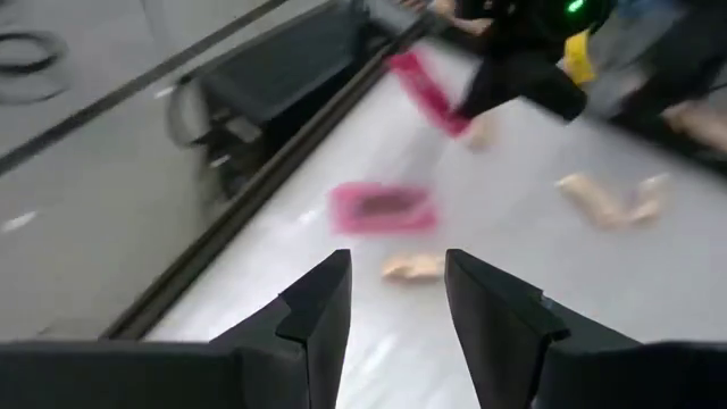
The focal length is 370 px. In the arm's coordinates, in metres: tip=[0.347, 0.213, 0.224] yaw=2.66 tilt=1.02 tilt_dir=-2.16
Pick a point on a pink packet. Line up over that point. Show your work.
Pink packet: at (375, 208)
Where the gripper would land: (328, 408)
Offset right in the image ~ 0.036 m
Offset up in the image ~ 0.189 m
Image right, in the arm's axes = (cos(yaw), sin(yaw)) = (cos(2.66), sin(2.66)) = (-0.886, 0.463)
Image up, in the arm's axes = (-sin(yaw), cos(yaw)) = (-0.463, -0.886)
Move = offset right * image right + offset up * image up = 0.036 * (-0.886, 0.463) + 0.189 * (-0.463, -0.886) = (-0.119, -0.151) m
Target = tip + move = (0.347, 0.213) + (-0.119, -0.151) = (0.228, 0.062) m
Length of the move = sqrt((-0.119)**2 + (-0.151)**2) = 0.192 m
Lined up before the move (within 0.02 m)? 0.192 >= 0.02, so no
